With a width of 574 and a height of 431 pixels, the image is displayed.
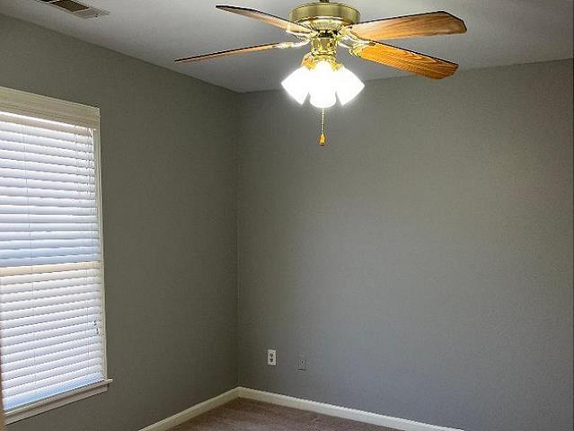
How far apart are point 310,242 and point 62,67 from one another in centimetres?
190

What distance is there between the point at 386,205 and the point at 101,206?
1739 millimetres

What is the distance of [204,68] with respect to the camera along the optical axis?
345 centimetres

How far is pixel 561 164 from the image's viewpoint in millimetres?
3100

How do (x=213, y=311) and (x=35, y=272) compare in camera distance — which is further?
(x=213, y=311)

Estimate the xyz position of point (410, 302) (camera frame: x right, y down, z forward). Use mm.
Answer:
(779, 545, 3549)

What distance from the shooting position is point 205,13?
2.46 m

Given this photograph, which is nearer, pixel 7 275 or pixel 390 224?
pixel 7 275

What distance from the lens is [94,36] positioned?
9.33ft

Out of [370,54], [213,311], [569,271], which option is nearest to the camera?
[370,54]

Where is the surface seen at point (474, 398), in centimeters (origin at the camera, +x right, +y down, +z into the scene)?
(112, 109, 338)

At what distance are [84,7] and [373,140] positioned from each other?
1927 mm

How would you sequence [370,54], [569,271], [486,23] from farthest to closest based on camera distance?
[569,271]
[486,23]
[370,54]

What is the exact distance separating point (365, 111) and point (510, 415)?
2037 millimetres

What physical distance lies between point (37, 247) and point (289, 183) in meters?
1.79

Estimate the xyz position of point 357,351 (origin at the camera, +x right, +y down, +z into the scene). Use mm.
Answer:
(464, 901, 3736)

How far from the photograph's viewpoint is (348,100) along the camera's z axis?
1.99 m

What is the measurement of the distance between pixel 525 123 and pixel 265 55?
151cm

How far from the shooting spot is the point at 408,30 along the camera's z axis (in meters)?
1.67

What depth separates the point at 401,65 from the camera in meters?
2.07

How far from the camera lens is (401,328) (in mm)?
3582

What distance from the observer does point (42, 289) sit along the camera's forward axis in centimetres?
274
